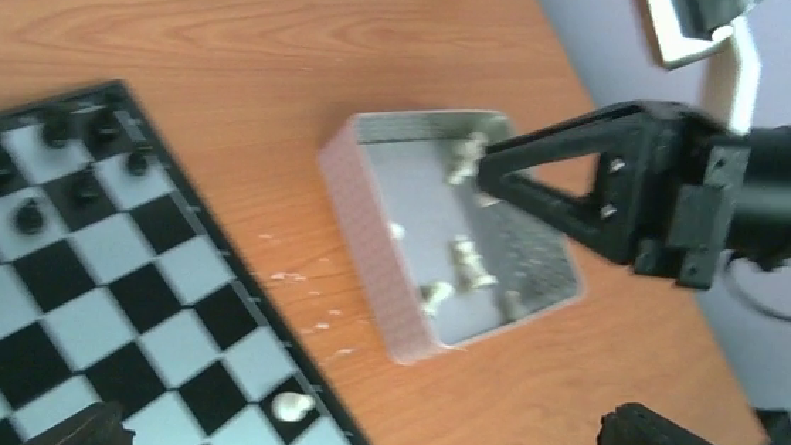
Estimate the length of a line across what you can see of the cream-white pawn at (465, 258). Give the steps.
Real span: about 4.4 cm
Edge pixels: (454, 240), (484, 287)
Span in pixels = sqrt((484 - 454)^2 + (287 - 240)^2) = 56 px
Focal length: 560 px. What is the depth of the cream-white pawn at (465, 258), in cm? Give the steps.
Depth = focal length * real span / span in pixels = 560 * 4.4 / 56 = 44.0 cm
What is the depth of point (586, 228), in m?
0.248
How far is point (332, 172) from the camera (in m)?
0.398
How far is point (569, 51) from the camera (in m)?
0.754
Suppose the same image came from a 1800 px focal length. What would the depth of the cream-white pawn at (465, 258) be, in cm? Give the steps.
Depth = focal length * real span / span in pixels = 1800 * 4.4 / 56 = 141.4 cm
